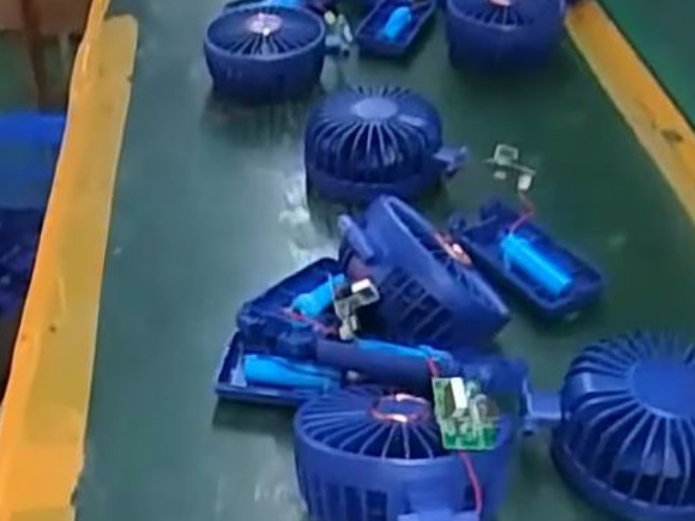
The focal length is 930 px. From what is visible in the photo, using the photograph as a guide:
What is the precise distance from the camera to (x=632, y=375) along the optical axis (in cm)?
41.8

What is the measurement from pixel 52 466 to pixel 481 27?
18.46 inches

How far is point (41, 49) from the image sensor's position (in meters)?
2.501

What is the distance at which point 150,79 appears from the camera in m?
0.729

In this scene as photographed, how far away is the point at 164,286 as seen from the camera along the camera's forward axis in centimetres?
54.7

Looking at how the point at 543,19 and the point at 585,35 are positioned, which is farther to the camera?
the point at 585,35

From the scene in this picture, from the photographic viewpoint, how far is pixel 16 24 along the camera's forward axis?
248.5 centimetres

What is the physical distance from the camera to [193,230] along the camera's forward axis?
0.586 meters

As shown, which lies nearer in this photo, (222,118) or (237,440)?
(237,440)

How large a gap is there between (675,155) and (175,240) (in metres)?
0.334

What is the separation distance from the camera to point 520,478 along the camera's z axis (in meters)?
0.474

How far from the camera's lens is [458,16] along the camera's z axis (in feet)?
2.370

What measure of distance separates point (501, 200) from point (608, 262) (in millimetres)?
73

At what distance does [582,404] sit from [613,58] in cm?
46.3

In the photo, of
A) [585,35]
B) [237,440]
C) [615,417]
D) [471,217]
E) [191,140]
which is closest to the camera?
[615,417]

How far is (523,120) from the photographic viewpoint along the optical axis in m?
0.675

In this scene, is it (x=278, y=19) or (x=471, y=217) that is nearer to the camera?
(x=471, y=217)

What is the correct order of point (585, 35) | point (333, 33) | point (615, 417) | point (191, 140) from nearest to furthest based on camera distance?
point (615, 417) → point (191, 140) → point (333, 33) → point (585, 35)

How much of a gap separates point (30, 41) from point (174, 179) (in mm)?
2036

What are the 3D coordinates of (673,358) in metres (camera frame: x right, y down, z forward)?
(0.146, 0.044, 0.422)

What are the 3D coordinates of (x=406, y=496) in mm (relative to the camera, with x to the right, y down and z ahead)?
(22, 88, 345)

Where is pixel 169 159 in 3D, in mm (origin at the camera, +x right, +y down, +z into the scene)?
(-124, -70, 649)

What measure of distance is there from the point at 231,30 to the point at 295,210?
19.0 centimetres
